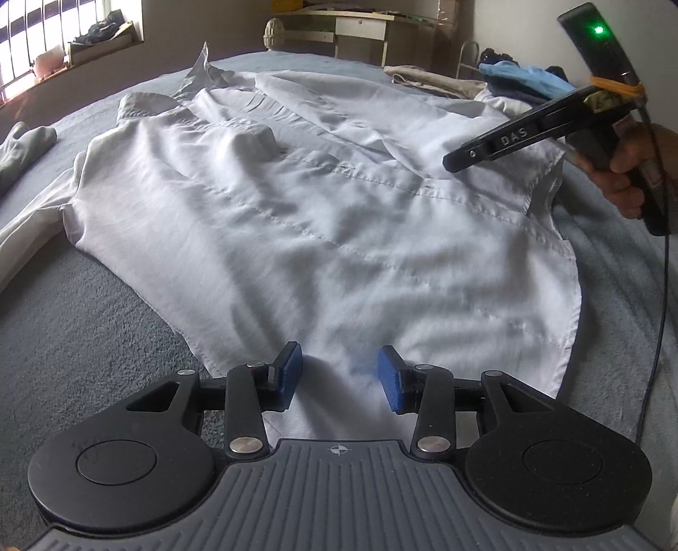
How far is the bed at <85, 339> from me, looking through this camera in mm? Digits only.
138

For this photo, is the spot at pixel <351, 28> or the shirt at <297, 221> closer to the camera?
shirt at <297, 221>

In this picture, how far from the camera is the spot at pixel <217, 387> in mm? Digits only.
88

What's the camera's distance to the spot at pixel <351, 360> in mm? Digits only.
150

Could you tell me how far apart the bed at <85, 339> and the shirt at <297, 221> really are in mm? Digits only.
160

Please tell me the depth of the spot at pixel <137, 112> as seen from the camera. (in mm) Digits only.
353

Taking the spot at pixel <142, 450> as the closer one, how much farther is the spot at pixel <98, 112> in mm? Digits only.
415

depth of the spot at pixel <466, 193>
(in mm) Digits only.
249

